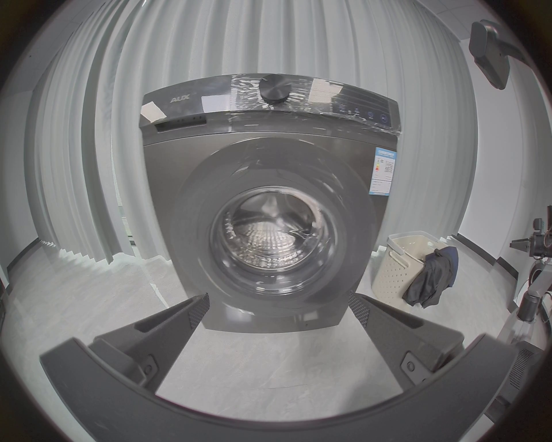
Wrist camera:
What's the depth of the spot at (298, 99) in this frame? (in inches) Looks like 9.0 inches.
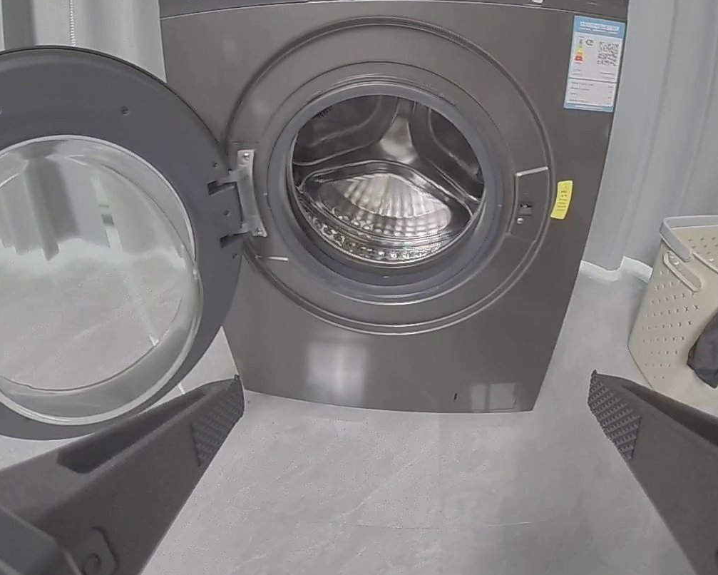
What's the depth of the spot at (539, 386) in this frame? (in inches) Looks like 26.0 inches.
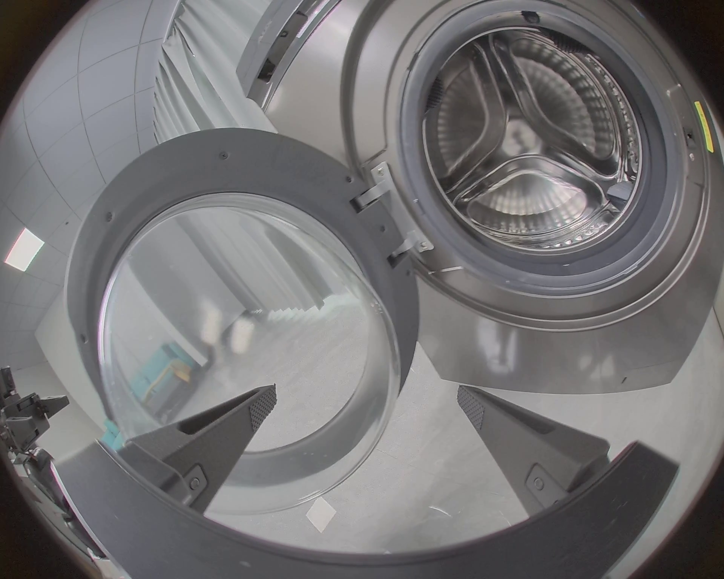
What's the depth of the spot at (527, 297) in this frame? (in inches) Looks like 8.5 inches.
